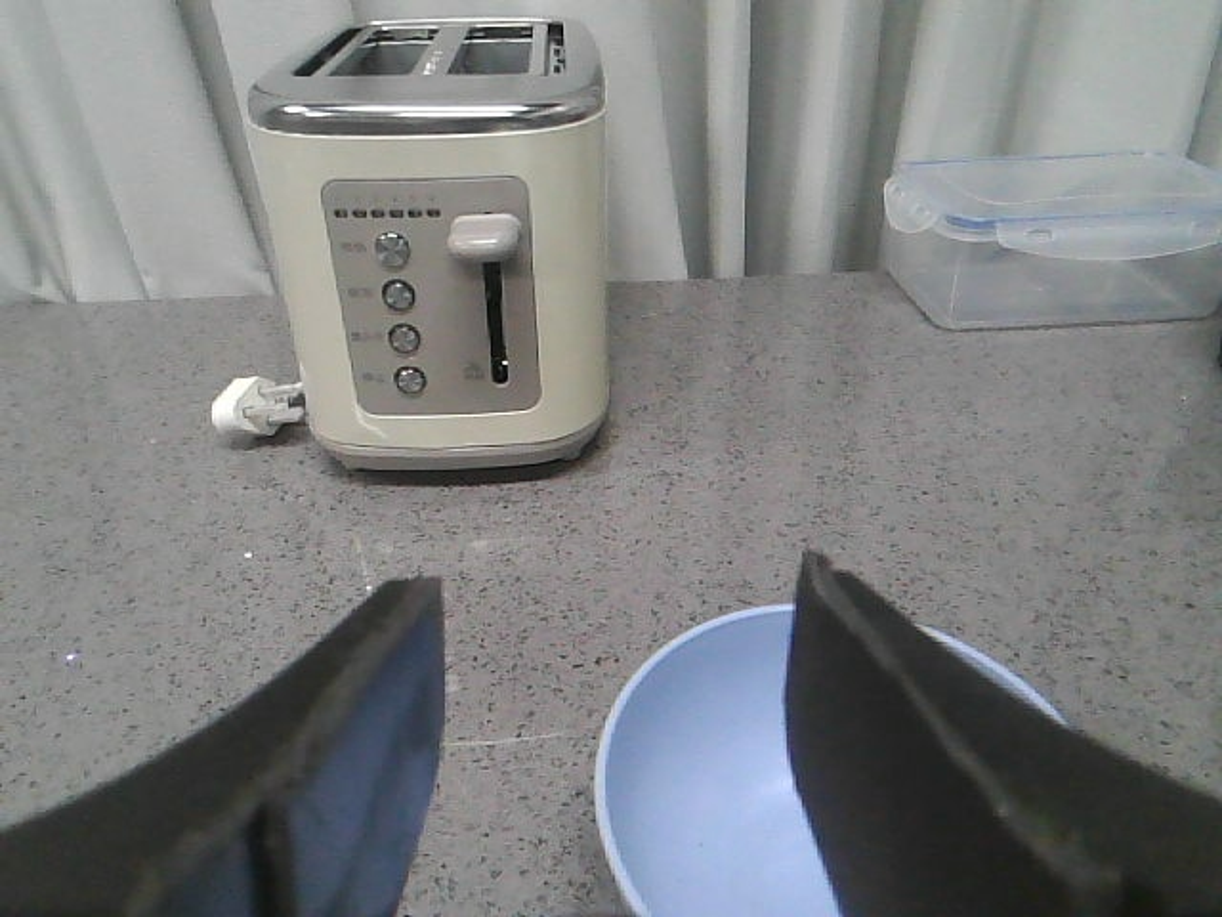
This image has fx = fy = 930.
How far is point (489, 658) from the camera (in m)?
0.361
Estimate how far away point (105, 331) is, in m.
0.617
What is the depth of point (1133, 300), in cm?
59.3
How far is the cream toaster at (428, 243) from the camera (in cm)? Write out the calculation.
Real size ≈ 14.2 cm
Opposite edges: (273, 248), (605, 239)
Size in the image = sqrt((605 - 273)^2 + (248 - 239)^2) = 332 px
Depth = focal length * real size / size in the image = 930 * 14.2 / 332 = 39.8 cm
